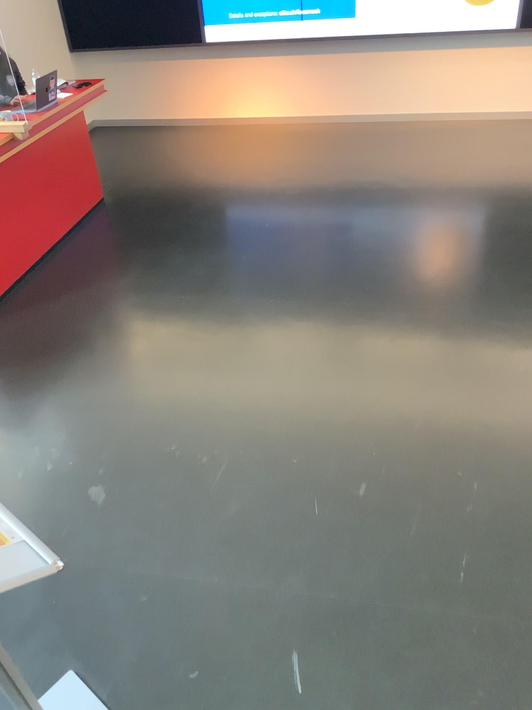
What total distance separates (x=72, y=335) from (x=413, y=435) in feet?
6.74

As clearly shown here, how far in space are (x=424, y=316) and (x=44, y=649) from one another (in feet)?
8.23

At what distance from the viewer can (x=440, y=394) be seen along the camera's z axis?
9.41 feet

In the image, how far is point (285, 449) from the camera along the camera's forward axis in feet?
8.63

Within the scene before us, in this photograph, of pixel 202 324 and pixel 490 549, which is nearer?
pixel 490 549

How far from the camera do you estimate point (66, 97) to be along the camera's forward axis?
4.51 metres

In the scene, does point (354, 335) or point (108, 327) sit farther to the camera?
point (108, 327)

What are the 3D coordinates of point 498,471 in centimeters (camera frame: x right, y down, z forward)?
(97, 52, 244)

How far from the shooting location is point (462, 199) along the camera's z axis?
479cm

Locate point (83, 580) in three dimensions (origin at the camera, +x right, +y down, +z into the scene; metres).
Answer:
(-0.67, 0.85, 2.16)

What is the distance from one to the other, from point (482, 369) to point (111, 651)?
2129 mm

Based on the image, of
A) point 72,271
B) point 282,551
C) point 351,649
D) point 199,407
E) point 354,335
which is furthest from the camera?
point 72,271

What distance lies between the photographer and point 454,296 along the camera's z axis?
3564mm

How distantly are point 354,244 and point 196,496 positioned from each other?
245 centimetres

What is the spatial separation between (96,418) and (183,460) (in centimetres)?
55

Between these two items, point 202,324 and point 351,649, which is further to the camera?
point 202,324

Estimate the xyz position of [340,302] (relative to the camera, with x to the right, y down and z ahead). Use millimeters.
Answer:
(467, -276, 3611)

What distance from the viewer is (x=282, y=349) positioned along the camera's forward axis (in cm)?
325

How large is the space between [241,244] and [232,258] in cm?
22

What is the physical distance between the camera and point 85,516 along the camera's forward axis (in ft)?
7.85

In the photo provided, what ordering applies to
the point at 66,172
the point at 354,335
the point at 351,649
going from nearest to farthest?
the point at 351,649 < the point at 354,335 < the point at 66,172

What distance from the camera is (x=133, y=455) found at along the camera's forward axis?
8.73 ft

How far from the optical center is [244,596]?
6.77 feet
